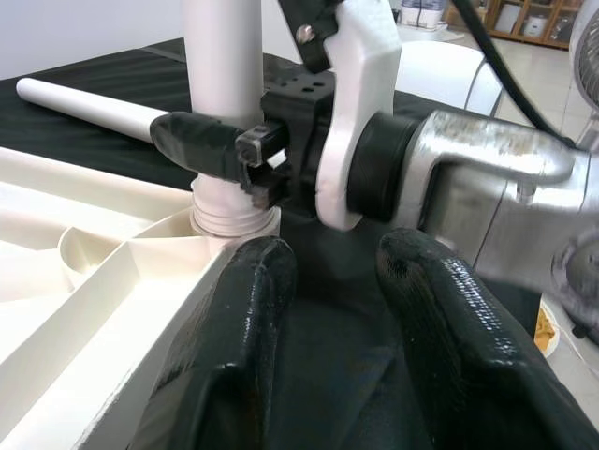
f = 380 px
Estimate how far from the lens the surface at (324,26) is. Measure in millimeters.
138 millimeters
How far away does the surface at (88,373) sit from the point where this was shot, in millimeters?
159 millimeters
Tell me the distance from the viewpoint to the surface at (35,119). Measure in millimeters.
355 millimeters
How long would a straight line from the surface at (324,26) to the surface at (163,217) be, in millimeters?
157 millimeters
How far away from the viewer does the surface at (206,127) sit, in millimeters?
175 millimeters
The surface at (35,119) and the surface at (74,314): distance, in millimeters?
279 millimeters
